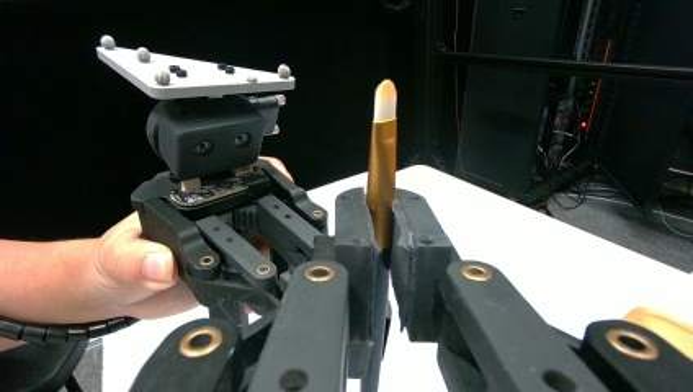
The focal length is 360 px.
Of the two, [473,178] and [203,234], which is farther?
[473,178]

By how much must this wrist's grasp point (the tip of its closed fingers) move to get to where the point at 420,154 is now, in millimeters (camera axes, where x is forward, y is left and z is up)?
(1521, -340, 200)

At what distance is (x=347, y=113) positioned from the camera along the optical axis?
4.968ft

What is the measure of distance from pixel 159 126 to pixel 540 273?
418mm

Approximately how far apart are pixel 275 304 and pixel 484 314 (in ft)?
0.29

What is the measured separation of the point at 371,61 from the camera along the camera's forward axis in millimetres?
1499

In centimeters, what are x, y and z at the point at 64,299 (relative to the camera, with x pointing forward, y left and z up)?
(21.7, 17.3, -6.4)

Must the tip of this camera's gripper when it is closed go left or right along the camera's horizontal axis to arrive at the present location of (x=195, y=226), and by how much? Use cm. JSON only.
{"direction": "left", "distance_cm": 7.1}

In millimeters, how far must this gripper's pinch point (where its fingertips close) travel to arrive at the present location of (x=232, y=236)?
69

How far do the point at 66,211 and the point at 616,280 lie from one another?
1281 millimetres

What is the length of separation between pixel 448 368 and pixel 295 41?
133.8 cm

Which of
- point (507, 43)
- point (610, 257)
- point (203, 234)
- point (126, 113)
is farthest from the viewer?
point (507, 43)

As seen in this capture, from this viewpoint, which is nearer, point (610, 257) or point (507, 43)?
point (610, 257)

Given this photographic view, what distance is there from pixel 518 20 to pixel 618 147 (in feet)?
2.77

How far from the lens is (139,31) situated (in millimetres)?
979

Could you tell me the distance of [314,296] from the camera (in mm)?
62

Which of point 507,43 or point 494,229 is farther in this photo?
point 507,43

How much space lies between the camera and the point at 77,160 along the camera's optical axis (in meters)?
0.99

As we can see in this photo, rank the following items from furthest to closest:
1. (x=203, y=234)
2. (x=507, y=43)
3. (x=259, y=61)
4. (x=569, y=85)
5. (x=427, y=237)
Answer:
(x=569, y=85) → (x=507, y=43) → (x=259, y=61) → (x=203, y=234) → (x=427, y=237)

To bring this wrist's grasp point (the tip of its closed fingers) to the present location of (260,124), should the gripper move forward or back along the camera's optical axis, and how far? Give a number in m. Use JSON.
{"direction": "forward", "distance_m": 0.058}

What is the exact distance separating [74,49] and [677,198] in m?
2.45

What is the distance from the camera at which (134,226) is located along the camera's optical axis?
179mm

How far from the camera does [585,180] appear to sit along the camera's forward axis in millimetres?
1863

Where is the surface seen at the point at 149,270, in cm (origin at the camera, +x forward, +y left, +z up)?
(15.0, 8.3, -3.2)

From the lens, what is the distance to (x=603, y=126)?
1.79 m

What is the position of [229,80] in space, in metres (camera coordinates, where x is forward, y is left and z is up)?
(0.149, 0.049, 0.049)

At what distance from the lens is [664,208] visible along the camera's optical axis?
1.63m
